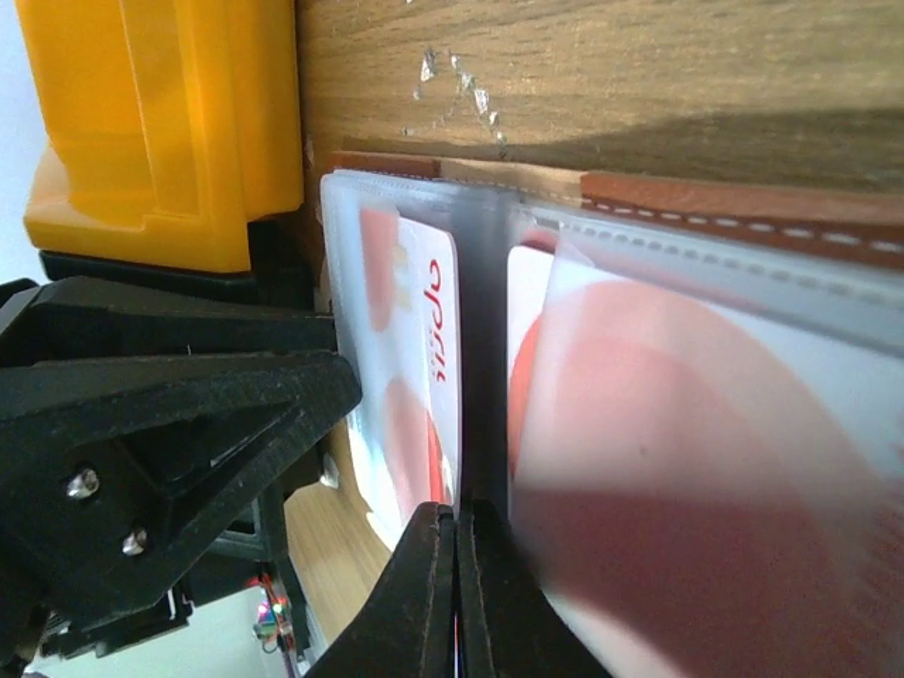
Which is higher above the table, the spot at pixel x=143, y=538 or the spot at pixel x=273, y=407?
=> the spot at pixel x=143, y=538
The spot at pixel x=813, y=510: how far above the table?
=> approx. 0.0cm
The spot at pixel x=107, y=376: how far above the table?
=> approx. 6.3cm
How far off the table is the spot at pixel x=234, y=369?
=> approx. 3.9cm
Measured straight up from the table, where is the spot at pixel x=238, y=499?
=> approx. 4.3cm
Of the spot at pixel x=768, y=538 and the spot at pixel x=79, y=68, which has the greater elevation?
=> the spot at pixel x=79, y=68
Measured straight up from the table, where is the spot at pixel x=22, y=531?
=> approx. 8.4cm
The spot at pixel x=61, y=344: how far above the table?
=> approx. 7.5cm
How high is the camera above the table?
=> approx. 5.3cm
